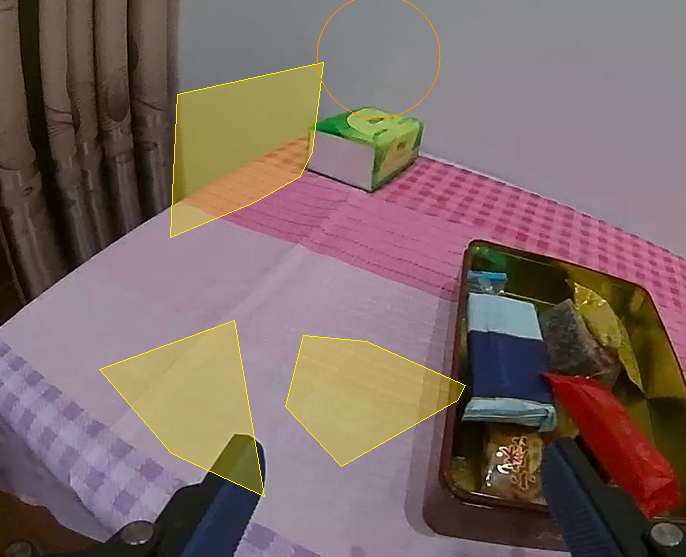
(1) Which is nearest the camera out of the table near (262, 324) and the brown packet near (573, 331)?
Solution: The brown packet.
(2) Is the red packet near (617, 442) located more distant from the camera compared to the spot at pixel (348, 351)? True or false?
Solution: False.
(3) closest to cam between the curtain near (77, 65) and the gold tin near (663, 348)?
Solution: The gold tin.
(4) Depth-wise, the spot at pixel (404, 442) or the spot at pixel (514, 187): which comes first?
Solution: The spot at pixel (404, 442).
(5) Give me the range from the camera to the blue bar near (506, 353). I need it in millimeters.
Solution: 270 millimetres.
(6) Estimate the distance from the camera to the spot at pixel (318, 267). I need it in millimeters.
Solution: 405 millimetres.
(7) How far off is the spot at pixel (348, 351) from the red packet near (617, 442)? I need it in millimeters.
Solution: 195 millimetres.
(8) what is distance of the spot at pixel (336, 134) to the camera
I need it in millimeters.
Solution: 515 millimetres.
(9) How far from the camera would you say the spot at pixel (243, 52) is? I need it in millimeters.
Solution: 718 millimetres.
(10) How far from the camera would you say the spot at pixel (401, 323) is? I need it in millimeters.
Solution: 356 millimetres.
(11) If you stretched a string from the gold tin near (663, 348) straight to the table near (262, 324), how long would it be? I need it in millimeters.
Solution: 319 millimetres.
